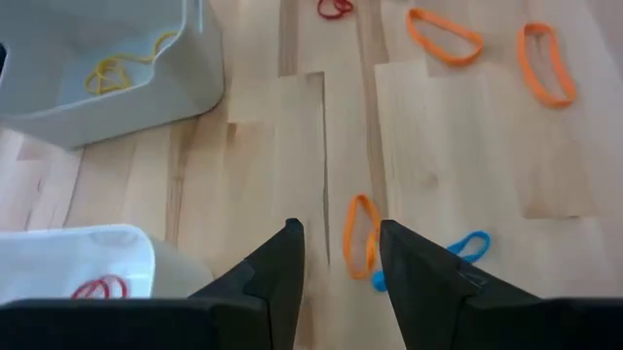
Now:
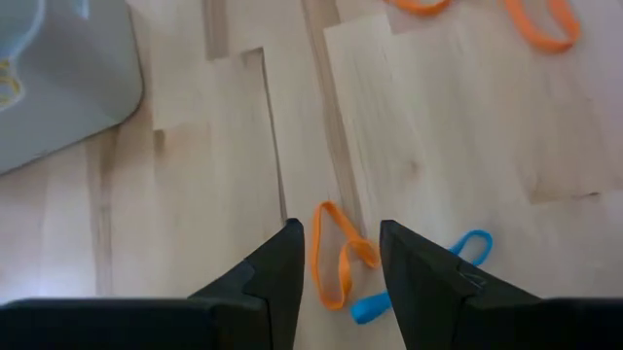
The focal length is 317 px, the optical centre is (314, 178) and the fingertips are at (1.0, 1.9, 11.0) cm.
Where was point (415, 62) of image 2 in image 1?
[444, 100]
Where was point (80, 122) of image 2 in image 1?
[175, 108]
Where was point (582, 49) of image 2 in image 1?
[578, 107]
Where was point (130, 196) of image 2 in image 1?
[202, 172]
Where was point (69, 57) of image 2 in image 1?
[187, 60]
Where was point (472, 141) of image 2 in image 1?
[483, 165]
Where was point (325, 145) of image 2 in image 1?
[365, 152]
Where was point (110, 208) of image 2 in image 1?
[183, 179]
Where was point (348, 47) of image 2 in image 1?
[393, 82]
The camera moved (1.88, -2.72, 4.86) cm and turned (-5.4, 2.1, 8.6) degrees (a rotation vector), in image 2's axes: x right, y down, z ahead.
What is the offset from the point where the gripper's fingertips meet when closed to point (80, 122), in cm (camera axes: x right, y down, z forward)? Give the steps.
Same point in image 1: (175, 108)
Lens distortion: small
With the camera's turn undone = (175, 108) rotated by (5.4, -2.1, -8.6) degrees = (146, 98)
Shift in x = 146 − 80 = 66 px
Pixels from centre = 146 − 314 = -168 px
Depth = (focal length × move right − pixels from centre × move ahead) ÷ shift = (317 × 1.88 − (-168) × 4.86) ÷ 66 = (595.96 − (-816.48)) ÷ 66 = 1412.44 ÷ 66 = 21.4 cm
Right of the camera ≈ -16.0 cm
Down from the camera ≈ -3.8 cm
Offset = (right, down, depth) − fingertips = (-16.0, -3.8, 21.4) − (1.0, 1.9, 11.0) = (-17.0, -5.7, 10.4) cm
Is that point where the fingertips would close? no
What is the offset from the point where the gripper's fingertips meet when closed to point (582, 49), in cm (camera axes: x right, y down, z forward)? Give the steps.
Same point in image 1: (578, 107)
Lens distortion: small
With the camera's turn undone = (578, 107) rotated by (5.4, -2.1, -8.6) degrees = (551, 39)
Shift in x = 551 − 582 = -31 px
Pixels from centre = 551 − 314 = 237 px
Depth = (focal length × move right − pixels from centre × move ahead) ÷ shift = (317 × 1.88 − 237 × 4.86) ÷ (-31) = (595.96 − 1151.82) ÷ (-31) = -555.86 ÷ (-31) = 17.9 cm
Right of the camera ≈ 15.4 cm
Down from the camera ≈ -7.4 cm
Offset = (right, down, depth) − fingertips = (15.4, -7.4, 17.9) − (1.0, 1.9, 11.0) = (14.4, -9.3, 6.9) cm
Is that point where the fingertips would close? no
